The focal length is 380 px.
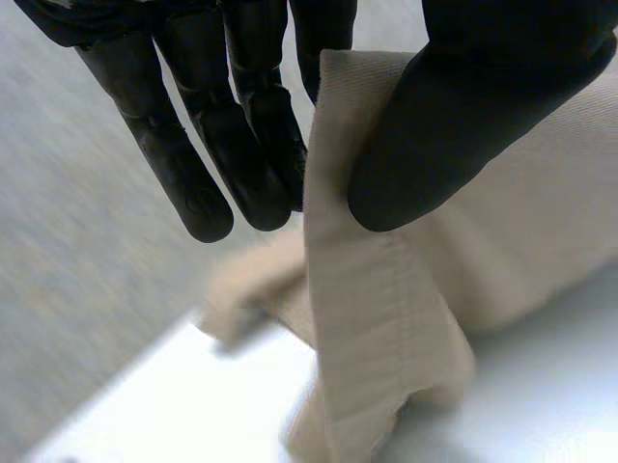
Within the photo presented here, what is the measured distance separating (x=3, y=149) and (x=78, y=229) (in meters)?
0.132

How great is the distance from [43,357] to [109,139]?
0.318m

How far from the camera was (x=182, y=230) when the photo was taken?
1.951 feet

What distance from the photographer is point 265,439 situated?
28.2 cm

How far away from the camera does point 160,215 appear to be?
22.79 inches

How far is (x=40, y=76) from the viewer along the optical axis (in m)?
0.496

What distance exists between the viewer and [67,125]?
1.682ft

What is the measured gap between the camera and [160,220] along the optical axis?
57.9 centimetres

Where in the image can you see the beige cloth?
(386, 319)

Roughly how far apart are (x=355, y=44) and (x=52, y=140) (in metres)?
0.541

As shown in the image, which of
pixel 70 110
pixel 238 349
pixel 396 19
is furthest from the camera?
pixel 396 19

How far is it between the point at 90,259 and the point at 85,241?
27 millimetres

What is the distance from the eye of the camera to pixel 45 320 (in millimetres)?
518

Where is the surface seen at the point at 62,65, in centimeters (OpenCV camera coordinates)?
(-33.4, -22.9, 50.6)

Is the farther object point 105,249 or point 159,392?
point 105,249

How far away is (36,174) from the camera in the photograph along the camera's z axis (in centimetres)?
50.1

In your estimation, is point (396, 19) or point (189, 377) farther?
point (396, 19)

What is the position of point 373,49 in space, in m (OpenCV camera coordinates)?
(0.125, -0.366, 0.744)
